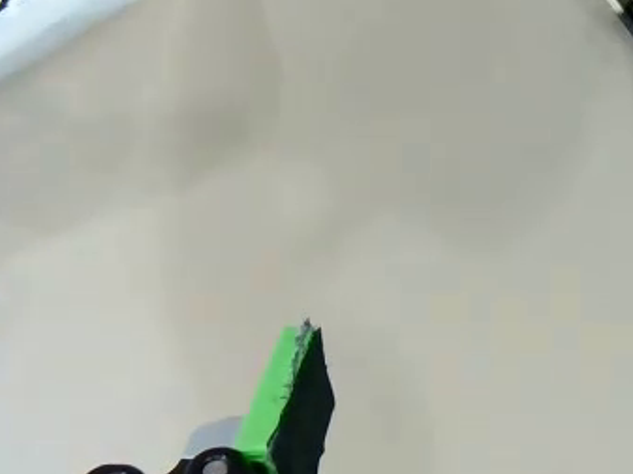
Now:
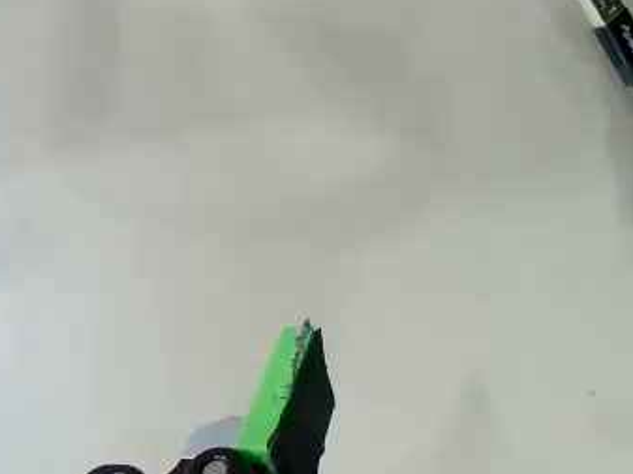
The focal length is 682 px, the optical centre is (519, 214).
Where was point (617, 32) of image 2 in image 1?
[630, 14]
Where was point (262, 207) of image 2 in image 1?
[401, 176]
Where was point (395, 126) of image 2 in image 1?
[494, 101]
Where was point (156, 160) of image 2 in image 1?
[313, 155]
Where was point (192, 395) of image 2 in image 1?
[343, 350]
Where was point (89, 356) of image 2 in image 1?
[247, 337]
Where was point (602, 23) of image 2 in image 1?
[620, 9]
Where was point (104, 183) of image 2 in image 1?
[267, 181]
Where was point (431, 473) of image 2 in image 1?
[546, 376]
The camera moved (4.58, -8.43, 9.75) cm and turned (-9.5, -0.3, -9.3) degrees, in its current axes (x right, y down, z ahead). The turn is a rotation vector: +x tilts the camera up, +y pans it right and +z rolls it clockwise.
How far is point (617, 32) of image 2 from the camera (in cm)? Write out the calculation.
Match in image 1: (630, 14)
Lens distortion: too large to triangulate
Depth ≈ 20.3 cm
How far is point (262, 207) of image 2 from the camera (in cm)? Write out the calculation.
Match in image 1: (401, 176)
Lens distortion: too large to triangulate
Depth ≈ 24.4 cm
